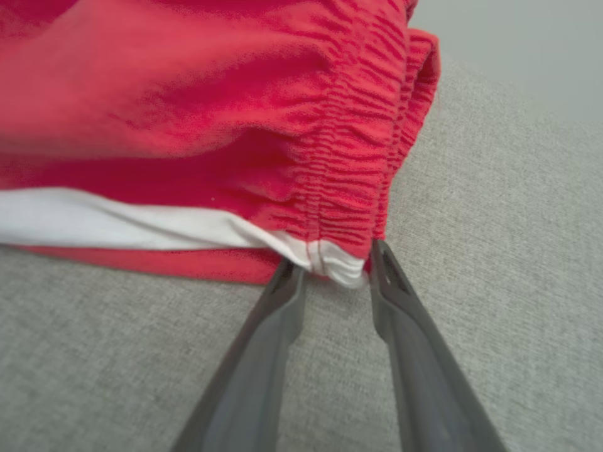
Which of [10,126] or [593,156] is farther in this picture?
[593,156]

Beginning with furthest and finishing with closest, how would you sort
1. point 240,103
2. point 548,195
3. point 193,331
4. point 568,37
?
point 568,37 > point 548,195 > point 193,331 > point 240,103

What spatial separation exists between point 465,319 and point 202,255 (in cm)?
9.8

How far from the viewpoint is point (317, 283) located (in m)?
0.112

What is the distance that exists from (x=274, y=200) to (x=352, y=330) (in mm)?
53

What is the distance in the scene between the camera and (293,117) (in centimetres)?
7.7

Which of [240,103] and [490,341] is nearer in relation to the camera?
[240,103]

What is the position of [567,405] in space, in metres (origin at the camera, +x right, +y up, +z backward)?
(0.097, -0.066, -0.103)

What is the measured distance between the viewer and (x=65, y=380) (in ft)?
0.291

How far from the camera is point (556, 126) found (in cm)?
21.1

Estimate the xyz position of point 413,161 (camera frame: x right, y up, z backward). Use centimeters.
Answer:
(5.7, 3.3, -15.5)

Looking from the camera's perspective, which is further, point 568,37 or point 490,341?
point 568,37

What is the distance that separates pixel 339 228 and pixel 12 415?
100mm

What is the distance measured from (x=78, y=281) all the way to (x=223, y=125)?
70 millimetres

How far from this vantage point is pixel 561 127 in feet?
0.699

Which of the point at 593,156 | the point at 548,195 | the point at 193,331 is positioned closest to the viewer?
the point at 193,331

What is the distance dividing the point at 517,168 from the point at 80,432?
22.1 centimetres

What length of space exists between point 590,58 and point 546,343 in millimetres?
557

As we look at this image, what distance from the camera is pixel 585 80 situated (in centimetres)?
44.1

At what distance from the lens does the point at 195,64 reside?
0.073m

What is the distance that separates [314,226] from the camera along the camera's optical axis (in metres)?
0.086

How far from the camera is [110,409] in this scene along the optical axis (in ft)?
0.285

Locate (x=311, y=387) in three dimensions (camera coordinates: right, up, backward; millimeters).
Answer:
(3, -50, -96)
